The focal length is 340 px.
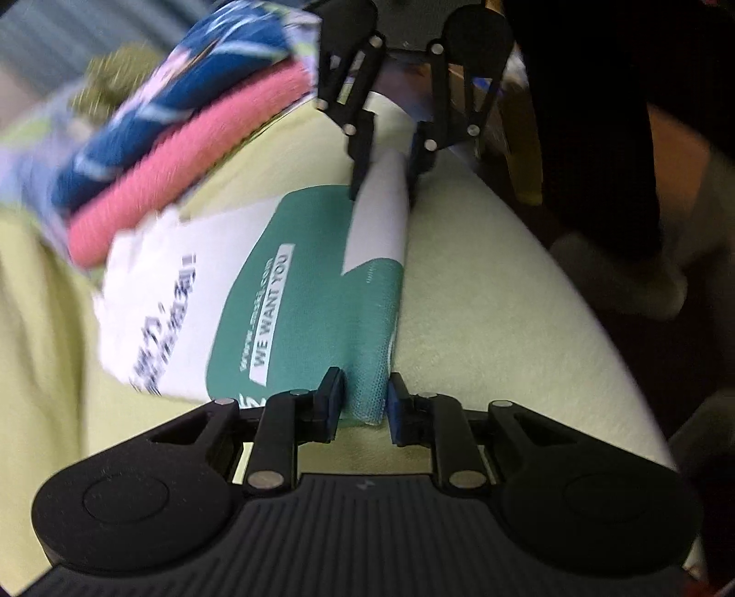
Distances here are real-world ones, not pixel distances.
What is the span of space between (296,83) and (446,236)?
0.350 m

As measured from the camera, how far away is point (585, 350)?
0.145 meters

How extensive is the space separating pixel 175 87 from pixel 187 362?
1.242ft

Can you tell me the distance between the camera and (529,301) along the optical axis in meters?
0.167

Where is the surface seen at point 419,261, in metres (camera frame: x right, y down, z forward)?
(0.029, -0.028, 0.205)

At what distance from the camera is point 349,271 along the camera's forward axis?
0.660 feet

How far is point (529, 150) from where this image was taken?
0.505m

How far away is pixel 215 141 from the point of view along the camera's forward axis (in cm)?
40.0

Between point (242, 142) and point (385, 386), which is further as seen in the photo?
point (242, 142)

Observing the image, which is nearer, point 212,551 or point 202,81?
point 212,551

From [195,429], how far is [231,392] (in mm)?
124

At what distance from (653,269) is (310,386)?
514mm

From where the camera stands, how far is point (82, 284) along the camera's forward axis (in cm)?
46.2

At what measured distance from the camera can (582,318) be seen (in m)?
0.157

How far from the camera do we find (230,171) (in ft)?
1.393

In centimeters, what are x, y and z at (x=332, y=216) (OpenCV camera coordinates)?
(-2.8, -6.5, 23.4)

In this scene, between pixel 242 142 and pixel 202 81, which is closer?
pixel 202 81

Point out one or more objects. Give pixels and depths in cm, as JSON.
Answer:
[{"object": "pale yellow-green cloth", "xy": [483, 285], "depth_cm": 18.1}, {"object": "shopping bag", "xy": [257, 294], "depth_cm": 22.1}]
